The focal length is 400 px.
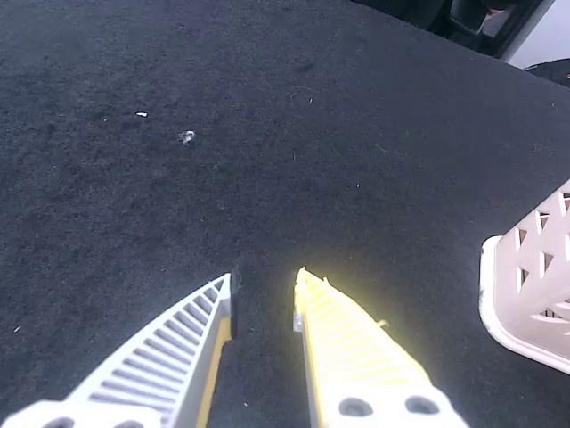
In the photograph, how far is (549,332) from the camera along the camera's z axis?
0.182 metres

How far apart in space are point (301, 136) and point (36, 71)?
0.164 m

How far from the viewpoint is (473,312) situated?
0.212 meters

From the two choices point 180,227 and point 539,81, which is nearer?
point 180,227

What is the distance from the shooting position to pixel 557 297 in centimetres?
16.8

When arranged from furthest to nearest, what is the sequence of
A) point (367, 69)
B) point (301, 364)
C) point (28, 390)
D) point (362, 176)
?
point (367, 69), point (362, 176), point (301, 364), point (28, 390)

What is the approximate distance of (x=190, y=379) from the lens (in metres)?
0.080

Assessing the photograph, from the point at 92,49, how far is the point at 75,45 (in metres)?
0.011

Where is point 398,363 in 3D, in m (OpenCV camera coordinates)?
(0.028, 0.035, 0.092)

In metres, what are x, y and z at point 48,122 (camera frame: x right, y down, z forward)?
(-0.125, -0.048, 0.225)

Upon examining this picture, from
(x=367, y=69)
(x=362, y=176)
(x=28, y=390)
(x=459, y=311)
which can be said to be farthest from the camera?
(x=367, y=69)

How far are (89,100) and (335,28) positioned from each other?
0.658 feet

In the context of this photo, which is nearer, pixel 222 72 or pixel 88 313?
pixel 88 313

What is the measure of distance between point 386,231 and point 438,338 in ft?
0.202

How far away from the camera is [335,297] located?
123mm

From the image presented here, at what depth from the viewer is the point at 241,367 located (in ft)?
0.574

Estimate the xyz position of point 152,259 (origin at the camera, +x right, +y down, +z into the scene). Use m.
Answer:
(-0.058, 0.024, 0.193)

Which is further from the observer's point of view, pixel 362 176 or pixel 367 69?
pixel 367 69

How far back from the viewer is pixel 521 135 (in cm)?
30.0

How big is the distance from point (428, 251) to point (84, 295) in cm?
17.8

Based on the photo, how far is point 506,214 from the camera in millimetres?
255

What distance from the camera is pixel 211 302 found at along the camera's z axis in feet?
0.361

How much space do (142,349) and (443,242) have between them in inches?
7.60
